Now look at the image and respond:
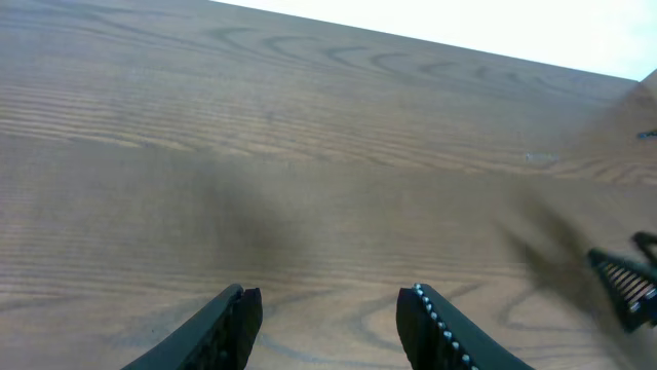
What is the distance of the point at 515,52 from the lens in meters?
0.78

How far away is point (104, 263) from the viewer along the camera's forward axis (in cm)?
33.0

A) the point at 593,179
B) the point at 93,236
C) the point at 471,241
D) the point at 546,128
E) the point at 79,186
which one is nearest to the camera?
the point at 93,236

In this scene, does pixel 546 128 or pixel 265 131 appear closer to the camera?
pixel 265 131

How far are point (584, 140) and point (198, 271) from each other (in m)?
0.76

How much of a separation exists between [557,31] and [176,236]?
0.88 meters

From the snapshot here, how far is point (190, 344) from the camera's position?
63 mm

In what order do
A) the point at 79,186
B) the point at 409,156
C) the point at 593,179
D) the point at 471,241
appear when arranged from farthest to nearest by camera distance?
the point at 593,179
the point at 409,156
the point at 471,241
the point at 79,186

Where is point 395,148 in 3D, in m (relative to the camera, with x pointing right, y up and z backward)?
(0.101, 0.058, -0.522)

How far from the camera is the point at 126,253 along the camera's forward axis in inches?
13.42

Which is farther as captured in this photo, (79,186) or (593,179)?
(593,179)

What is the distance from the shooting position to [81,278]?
319 millimetres

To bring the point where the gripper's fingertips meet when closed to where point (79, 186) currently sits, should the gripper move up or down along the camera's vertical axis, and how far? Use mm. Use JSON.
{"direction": "up", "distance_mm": 33}

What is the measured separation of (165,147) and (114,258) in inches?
5.85

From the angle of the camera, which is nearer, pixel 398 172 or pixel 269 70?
pixel 398 172

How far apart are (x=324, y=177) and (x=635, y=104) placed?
870 mm

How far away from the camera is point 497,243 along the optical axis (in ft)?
1.55

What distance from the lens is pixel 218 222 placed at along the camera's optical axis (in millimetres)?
384

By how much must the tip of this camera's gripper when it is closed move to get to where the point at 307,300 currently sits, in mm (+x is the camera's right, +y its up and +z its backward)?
(-25, -91, -267)

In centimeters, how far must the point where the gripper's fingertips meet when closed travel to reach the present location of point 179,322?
28.6

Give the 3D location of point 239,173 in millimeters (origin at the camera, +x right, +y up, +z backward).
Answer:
(-117, 16, -427)

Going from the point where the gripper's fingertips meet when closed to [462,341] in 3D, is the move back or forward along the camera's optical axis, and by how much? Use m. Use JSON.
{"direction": "back", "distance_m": 0.031}

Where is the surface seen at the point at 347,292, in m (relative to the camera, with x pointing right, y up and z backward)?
(0.018, -0.121, -0.379)

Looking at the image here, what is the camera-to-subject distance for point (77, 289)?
0.31 metres

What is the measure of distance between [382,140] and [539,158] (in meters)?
0.31

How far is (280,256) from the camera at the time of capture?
382mm

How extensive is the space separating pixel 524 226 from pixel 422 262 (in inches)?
7.70
